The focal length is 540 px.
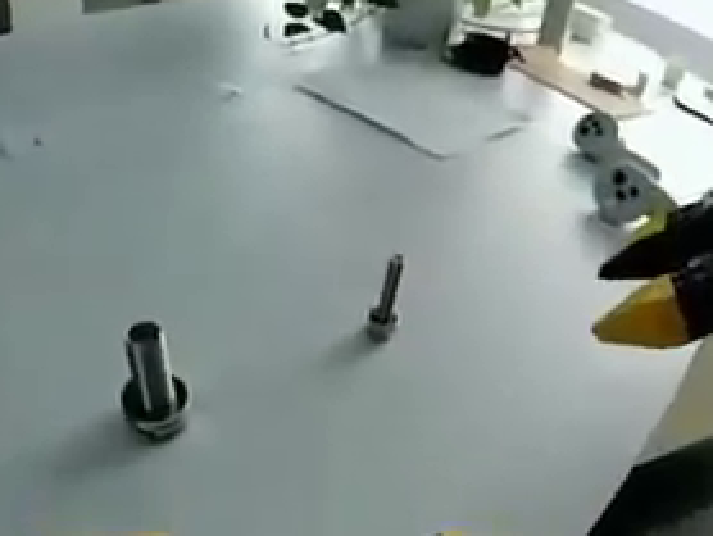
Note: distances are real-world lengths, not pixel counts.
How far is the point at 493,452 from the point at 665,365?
0.19 m

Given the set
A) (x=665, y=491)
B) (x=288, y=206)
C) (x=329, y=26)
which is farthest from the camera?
(x=329, y=26)

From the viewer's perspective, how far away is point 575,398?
1.109 ft

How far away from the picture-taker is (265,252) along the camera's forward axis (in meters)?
0.41

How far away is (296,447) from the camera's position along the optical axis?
0.28 m

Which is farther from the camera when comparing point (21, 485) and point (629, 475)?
point (629, 475)

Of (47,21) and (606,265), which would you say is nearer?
(606,265)

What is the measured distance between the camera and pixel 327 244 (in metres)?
0.42

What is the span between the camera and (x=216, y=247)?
0.40m

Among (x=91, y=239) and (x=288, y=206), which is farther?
(x=288, y=206)

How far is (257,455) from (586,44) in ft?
4.96

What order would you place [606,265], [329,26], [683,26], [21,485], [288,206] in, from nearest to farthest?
[21,485] < [606,265] < [288,206] < [329,26] < [683,26]

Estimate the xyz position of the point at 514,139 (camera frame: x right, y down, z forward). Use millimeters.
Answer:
(204, -165, 666)

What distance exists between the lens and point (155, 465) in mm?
255

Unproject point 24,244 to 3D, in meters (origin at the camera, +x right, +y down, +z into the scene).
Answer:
(-0.263, -0.022, 0.376)

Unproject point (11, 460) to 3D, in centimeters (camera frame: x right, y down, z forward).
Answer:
(-18.4, 10.3, 23.7)

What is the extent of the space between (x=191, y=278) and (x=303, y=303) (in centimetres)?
8.3

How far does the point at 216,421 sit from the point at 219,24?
0.87 meters

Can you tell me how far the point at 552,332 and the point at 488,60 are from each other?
0.65 metres

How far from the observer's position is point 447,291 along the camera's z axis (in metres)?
0.40

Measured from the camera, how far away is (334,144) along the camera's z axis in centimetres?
56.7

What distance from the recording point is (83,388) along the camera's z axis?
0.28 metres

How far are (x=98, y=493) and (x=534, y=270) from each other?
1.203ft
